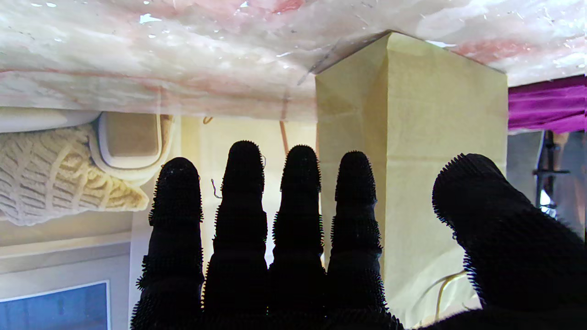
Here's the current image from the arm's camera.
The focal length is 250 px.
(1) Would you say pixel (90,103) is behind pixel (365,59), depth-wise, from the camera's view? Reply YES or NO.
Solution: YES
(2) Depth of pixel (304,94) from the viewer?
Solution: 37.1cm
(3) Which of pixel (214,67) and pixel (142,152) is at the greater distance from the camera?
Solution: Pixel (142,152)
